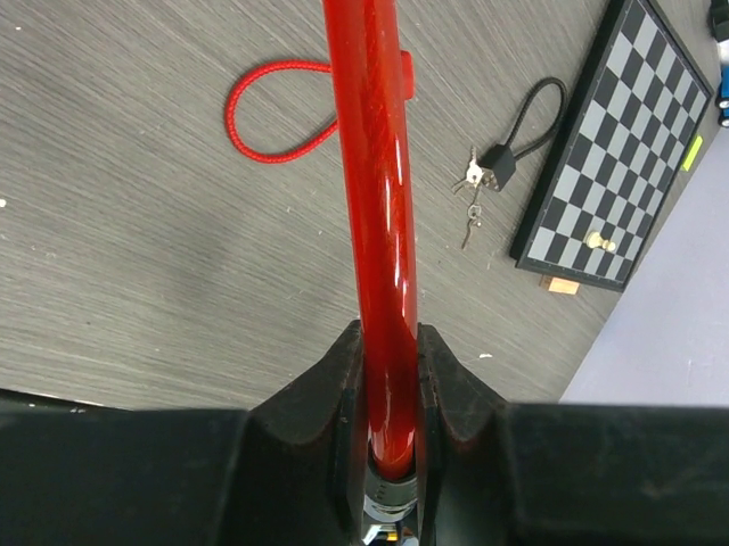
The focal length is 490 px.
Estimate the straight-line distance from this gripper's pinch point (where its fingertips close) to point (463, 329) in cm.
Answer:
41.4

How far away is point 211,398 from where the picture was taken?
38.1 cm

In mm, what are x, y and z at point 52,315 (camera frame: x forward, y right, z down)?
(295, -179, 25)

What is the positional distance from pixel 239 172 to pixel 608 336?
2.339 ft

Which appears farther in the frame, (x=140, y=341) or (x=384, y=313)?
(x=140, y=341)

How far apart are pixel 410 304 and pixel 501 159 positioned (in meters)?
0.375

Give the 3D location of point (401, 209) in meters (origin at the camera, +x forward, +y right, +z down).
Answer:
(0.110, 0.008, -0.014)

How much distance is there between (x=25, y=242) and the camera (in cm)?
27.3

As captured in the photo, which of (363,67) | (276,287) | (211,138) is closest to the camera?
(363,67)

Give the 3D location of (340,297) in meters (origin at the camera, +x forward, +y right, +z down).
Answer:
(0.421, -0.020, 0.021)

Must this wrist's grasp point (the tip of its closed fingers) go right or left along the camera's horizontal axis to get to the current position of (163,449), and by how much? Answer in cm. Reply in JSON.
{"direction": "left", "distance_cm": 2.1}

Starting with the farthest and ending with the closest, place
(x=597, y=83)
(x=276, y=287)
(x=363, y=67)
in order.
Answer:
1. (x=597, y=83)
2. (x=276, y=287)
3. (x=363, y=67)

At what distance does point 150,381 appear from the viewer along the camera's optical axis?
34.7 centimetres

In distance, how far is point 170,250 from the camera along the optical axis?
0.320 metres

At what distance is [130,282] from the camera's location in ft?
1.028

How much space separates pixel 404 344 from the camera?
115 mm

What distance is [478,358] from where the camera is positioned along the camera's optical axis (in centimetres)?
59.1

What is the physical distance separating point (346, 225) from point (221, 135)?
0.122 meters

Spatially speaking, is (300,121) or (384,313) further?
(300,121)

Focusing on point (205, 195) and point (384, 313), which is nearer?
point (384, 313)

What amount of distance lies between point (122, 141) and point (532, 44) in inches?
14.18

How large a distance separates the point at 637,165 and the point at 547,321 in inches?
9.26

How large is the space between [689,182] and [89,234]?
0.903 m

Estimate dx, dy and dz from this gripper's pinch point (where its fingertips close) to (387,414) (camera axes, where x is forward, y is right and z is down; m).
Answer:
(-0.030, -0.001, 0.016)

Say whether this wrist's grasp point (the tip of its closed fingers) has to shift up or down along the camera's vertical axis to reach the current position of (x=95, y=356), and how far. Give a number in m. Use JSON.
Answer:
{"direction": "down", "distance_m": 0.034}

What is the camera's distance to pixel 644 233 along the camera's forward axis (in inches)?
27.68

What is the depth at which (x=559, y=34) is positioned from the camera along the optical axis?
46.2cm
